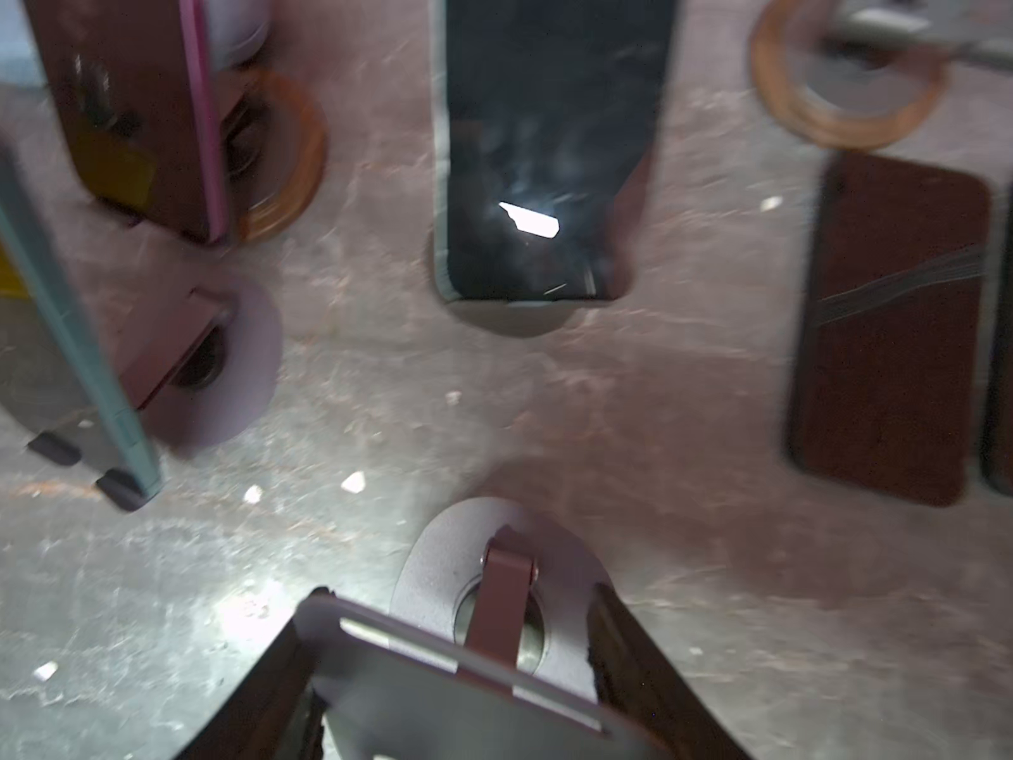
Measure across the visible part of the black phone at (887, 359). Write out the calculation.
Real size: about 14.8 cm
Edge pixels: (870, 489), (915, 164)
Size in pixels = sqrt((915 - 870)^2 + (489 - 164)^2) = 328 px
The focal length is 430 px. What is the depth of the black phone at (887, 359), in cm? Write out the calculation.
Depth = focal length * real size / size in pixels = 430 * 14.8 / 328 = 19.4 cm
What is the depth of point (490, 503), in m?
0.17
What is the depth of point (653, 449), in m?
0.20
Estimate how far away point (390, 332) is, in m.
0.21
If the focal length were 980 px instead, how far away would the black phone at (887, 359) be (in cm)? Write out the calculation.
Depth = focal length * real size / size in pixels = 980 * 14.8 / 328 = 44.2 cm
